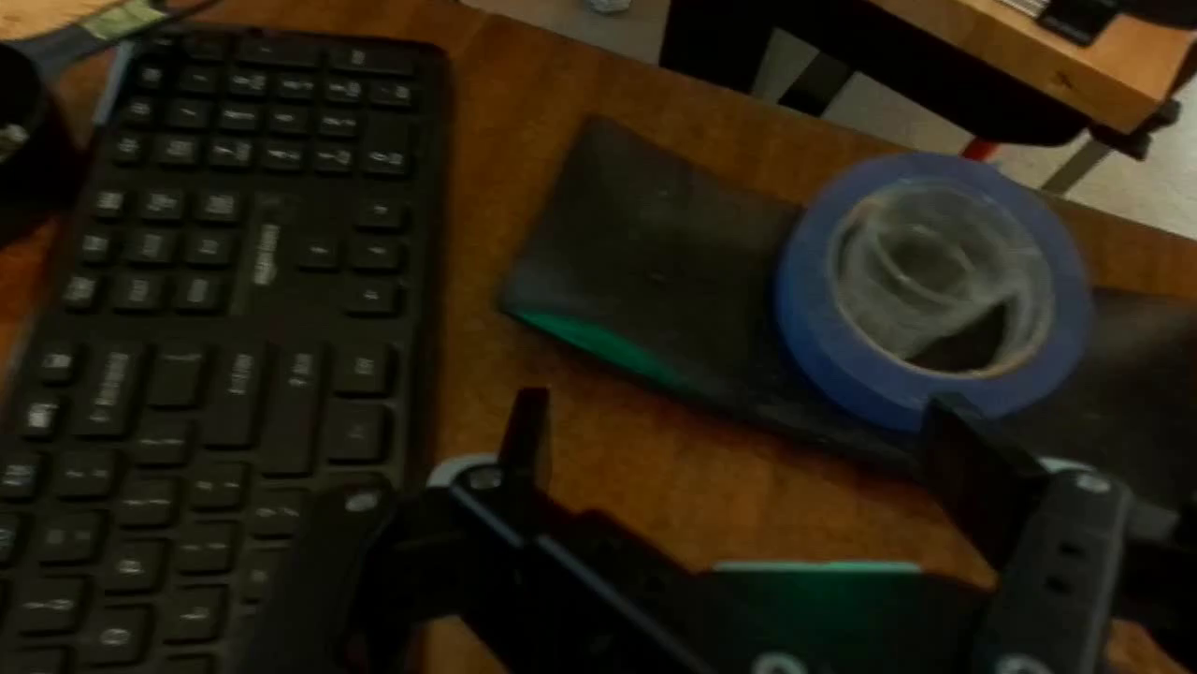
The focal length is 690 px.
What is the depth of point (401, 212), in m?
0.275
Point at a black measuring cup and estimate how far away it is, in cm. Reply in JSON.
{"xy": [43, 167], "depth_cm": 26.8}
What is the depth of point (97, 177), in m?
0.266
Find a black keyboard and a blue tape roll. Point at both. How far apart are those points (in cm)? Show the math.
Black keyboard: pixel (218, 389), depth ≈ 23.5 cm
Blue tape roll: pixel (879, 387), depth ≈ 23.7 cm
Offset across the image ≈ 22.7 cm
Depth offset = 23.7 - 23.5 = 0.2 cm
Straight-line distance = √(offset across the image² + depth offset²) = √(22.7² + 0.2²) = 22.7 cm
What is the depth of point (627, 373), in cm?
25.1
